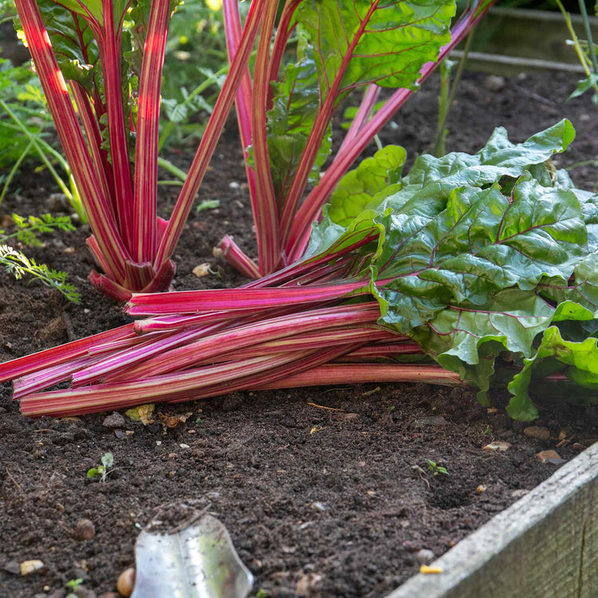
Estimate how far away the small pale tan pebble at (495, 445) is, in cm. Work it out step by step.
Opposite edges: (483, 446), (510, 447)
Physical size ≈ 2.1 cm
Size in the image = √((510 - 483)² + (447 - 446)²) = 27 px
Focal length ≈ 1860 px
Distance from the camera = focal length × physical size / size in the image = 1860 × 2.1 / 27 = 144.7 cm
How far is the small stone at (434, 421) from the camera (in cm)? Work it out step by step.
Opposite edges: (417, 423), (448, 421)
Physical size ≈ 2.5 cm
Size in the image = √((448 - 417)² + (423 - 421)²) = 31 px
Distance from the camera = focal length × physical size / size in the image = 1860 × 2.5 / 31 = 150.0 cm
